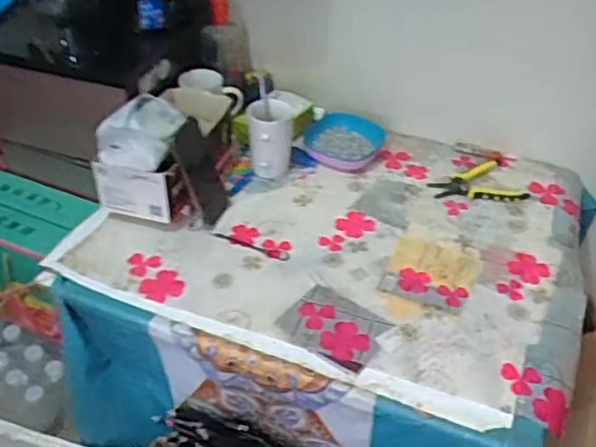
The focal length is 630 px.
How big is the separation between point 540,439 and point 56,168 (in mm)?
877

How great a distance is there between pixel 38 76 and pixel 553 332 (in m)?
0.871

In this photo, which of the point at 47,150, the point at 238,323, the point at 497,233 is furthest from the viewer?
the point at 47,150

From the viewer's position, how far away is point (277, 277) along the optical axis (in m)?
0.910

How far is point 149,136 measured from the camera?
0.898 meters

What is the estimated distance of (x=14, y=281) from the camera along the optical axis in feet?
3.674

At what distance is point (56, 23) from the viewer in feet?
3.738

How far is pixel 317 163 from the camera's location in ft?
3.629

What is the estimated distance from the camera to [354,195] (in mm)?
1064

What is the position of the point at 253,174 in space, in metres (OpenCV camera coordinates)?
(-0.076, -0.083, 1.079)

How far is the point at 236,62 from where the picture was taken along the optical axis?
3.876ft

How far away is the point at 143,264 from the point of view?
92.0cm

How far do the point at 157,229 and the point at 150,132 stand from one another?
16.1 cm

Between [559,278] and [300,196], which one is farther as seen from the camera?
[300,196]

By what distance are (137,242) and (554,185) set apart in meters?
0.709

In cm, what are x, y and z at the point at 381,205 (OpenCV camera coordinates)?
(13.6, -3.0, 103.1)

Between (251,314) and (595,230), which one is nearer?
(251,314)

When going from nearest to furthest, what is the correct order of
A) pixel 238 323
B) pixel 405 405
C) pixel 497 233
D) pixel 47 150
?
pixel 405 405, pixel 238 323, pixel 497 233, pixel 47 150

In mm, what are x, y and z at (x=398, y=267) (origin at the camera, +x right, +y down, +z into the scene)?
(149, 65, 938)

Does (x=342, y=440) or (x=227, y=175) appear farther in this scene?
(x=227, y=175)

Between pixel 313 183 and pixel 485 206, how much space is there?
28.5 centimetres

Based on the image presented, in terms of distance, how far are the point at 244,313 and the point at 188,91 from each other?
42.7cm

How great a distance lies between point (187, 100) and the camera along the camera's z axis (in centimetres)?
107.8
